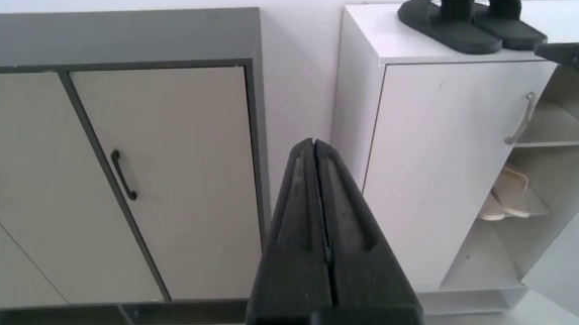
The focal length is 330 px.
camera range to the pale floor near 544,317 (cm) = 90.1
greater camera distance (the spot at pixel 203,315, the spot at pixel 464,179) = spot at pixel 203,315
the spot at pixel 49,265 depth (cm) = 68.6
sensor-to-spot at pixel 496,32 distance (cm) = 48.3
